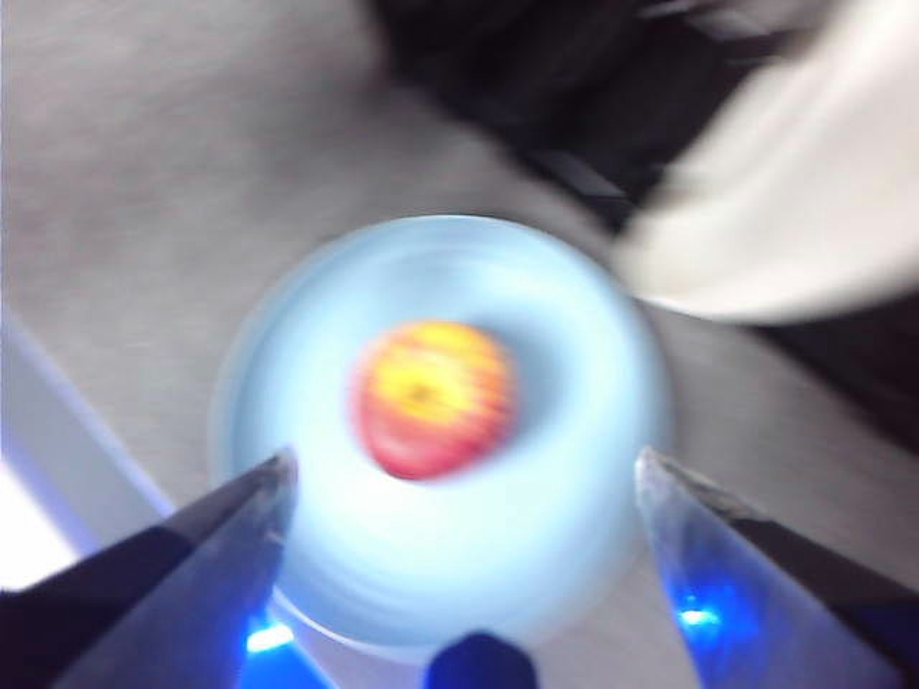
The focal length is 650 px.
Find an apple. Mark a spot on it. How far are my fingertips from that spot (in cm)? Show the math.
Where the fingertips would meet: at (475, 497), depth ≈ 12.3 cm
Apple: at (432, 395), depth ≈ 25.1 cm
Ahead = object depth - fingertip depth = 25.1 - 12.3 = 12.8 cm
Right of the fingertips ≈ -1.6 cm
Down from the fingertips ≈ -0.9 cm
Distance = √(ahead² + right² + down²) = √(12.8² + (-1.6)² + (-0.9)²) = 12.9 cm
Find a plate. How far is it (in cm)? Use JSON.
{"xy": [575, 475], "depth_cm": 29.7}
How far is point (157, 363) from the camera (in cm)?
33.7
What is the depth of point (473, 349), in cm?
25.2
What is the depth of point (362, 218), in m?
0.340
